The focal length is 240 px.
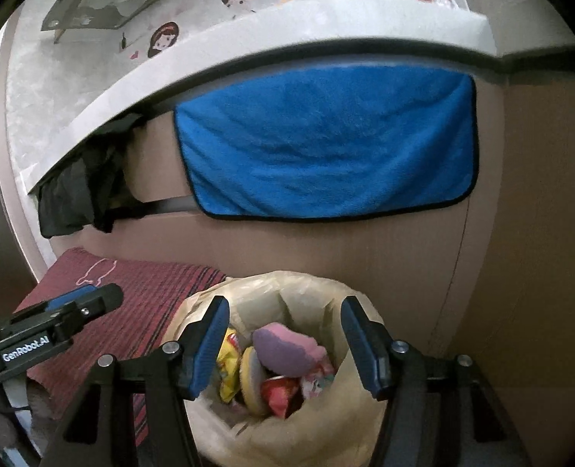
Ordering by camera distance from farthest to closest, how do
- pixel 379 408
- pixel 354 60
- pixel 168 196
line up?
pixel 168 196 > pixel 354 60 > pixel 379 408

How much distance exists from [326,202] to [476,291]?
0.886 ft

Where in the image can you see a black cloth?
(79, 193)

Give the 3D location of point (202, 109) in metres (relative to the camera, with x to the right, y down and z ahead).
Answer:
(-0.101, -0.149, 0.243)

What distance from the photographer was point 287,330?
0.29m

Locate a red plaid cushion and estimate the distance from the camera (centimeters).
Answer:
(140,297), 31.7 centimeters

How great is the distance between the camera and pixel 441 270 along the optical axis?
0.27 metres

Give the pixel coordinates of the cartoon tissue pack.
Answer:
[319, 372]

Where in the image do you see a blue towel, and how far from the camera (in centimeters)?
[324,144], 23.0 centimeters

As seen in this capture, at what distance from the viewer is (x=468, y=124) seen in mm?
177

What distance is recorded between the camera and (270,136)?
0.24 m

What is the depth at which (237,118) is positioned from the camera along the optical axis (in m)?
0.24

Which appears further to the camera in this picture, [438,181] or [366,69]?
[438,181]

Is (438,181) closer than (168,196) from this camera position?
Yes

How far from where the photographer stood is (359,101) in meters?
0.20

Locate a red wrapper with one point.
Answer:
(278, 395)

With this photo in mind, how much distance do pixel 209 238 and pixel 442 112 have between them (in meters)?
0.35

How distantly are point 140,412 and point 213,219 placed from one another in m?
0.28

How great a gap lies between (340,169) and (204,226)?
21.1 cm

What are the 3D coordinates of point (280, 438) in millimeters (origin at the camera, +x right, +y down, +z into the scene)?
(-4, 153, 127)

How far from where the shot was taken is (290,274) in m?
0.32

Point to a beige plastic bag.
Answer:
(286, 282)

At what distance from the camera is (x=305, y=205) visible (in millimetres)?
264
